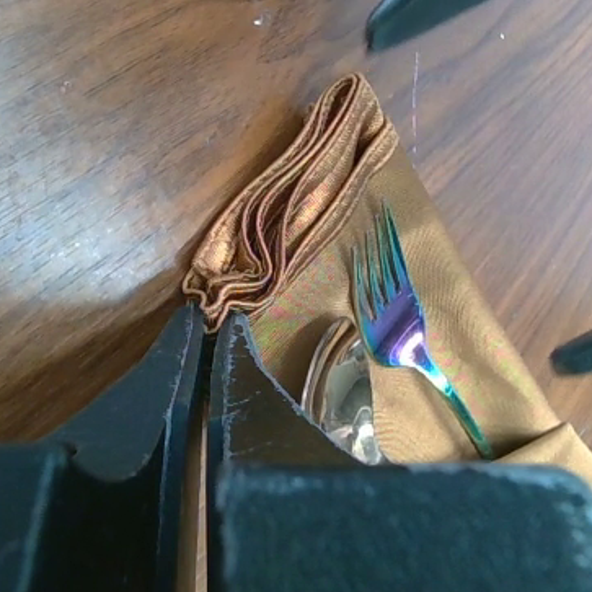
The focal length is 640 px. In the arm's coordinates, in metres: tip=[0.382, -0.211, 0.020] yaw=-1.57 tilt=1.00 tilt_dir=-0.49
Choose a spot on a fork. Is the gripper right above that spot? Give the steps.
Fork: pixel (390, 313)
Spot straight below the gripper: (194, 321)
Error right in the image ≈ 0.061 m
Error up in the image ≈ -0.003 m
Image right, in the arm's axes = (cos(yaw), sin(yaw)) = (cos(-1.57), sin(-1.57)) = (0.001, -1.000)
Image up, in the arm's axes = (-sin(yaw), cos(yaw)) = (1.000, 0.001)
Move = error right * image right + error up * image up = 0.061 * (0.001, -1.000) + (-0.003) * (1.000, 0.001) = (-0.003, -0.061) m
New position = tip + move = (0.382, -0.211) + (-0.003, -0.061) = (0.379, -0.272) m
Distance to move = sqrt((-0.003)^2 + (-0.061)^2) = 0.061 m
Lined up (within 0.02 m)? 0.061 >= 0.02, so no
